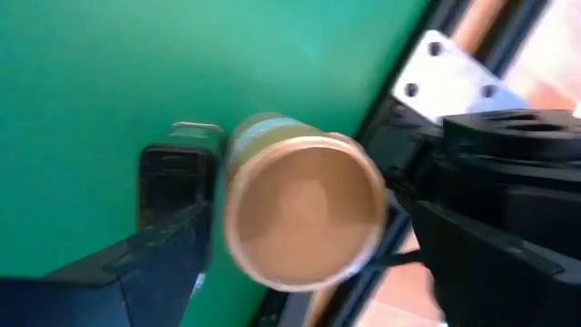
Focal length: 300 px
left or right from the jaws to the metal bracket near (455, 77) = Right.
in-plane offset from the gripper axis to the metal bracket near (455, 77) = Right 11 centimeters; up 4 centimeters.
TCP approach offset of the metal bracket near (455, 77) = 13 centimeters.
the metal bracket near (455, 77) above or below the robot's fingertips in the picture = Above.
